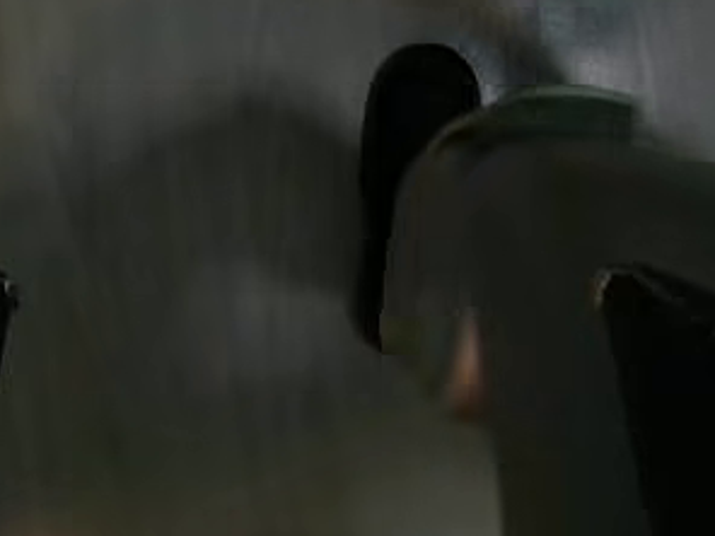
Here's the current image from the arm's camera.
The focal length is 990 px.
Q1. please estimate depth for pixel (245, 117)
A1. Approximately 59.5 centimeters.

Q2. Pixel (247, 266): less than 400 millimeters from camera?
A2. No.

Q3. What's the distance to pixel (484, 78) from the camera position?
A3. Estimated at 60.5 centimeters.

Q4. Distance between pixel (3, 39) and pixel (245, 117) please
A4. Estimated: 15.4 centimeters.

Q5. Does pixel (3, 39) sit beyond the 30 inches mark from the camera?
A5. No.

